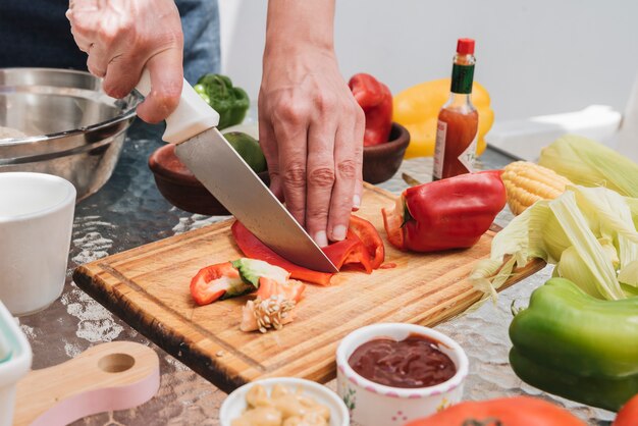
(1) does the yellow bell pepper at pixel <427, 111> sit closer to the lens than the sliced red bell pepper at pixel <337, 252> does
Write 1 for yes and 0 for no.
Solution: 0
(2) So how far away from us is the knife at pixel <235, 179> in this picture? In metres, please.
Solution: 1.050 metres.
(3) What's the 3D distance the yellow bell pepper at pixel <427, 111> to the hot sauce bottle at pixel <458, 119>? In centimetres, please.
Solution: 18.1 centimetres.
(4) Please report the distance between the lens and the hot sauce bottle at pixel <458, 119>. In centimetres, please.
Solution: 126.4 centimetres.
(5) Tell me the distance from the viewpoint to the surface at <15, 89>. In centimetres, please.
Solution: 126.5 centimetres.
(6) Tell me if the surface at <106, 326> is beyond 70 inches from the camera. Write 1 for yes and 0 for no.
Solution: 0
